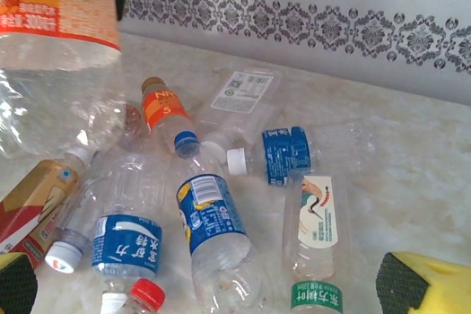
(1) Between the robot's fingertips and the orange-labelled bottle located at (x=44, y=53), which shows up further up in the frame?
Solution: The orange-labelled bottle located at (x=44, y=53) is further up in the frame.
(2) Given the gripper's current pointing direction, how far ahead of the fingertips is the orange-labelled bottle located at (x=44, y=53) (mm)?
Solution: It's 75 millimetres.
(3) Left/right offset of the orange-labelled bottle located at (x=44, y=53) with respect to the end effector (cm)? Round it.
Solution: Looks like 7 centimetres to the left.
